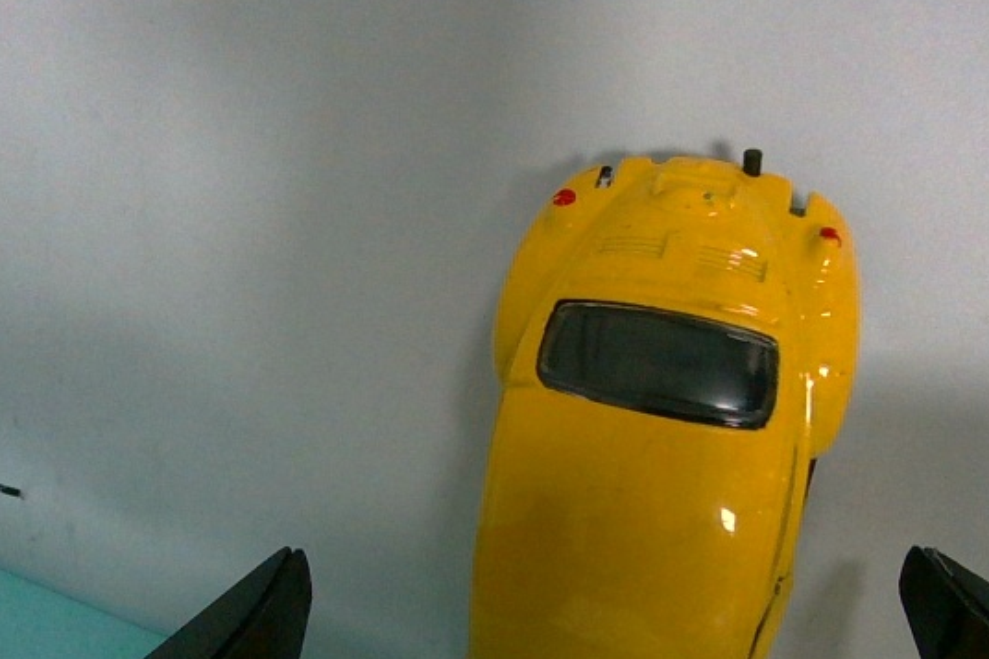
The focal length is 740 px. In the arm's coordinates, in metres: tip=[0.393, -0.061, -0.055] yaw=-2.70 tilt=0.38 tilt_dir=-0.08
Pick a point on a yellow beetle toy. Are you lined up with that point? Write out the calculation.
Yellow beetle toy: pixel (667, 497)
Where the gripper would land: (591, 553)
Gap right in the image ≈ 0.012 m
Gap up in the image ≈ 0.018 m
Image right, in the arm's axes = (cos(yaw), sin(yaw)) = (cos(-2.70), sin(-2.70)) = (-0.904, -0.427)
Image up, in the arm's axes = (-sin(yaw), cos(yaw)) = (0.427, -0.904)
Move = gap right × image right + gap up × image up = 0.012 × (-0.904, -0.427) + 0.018 × (0.427, -0.904) = (-0.003, -0.021) m
New position = tip + move = (0.393, -0.061) + (-0.003, -0.021) = (0.390, -0.082) m
Distance to move = √((-0.003)² + (-0.021)²) = 0.021 m
Lined up (within 0.02 m)? 0.021 ≥ 0.02, so no
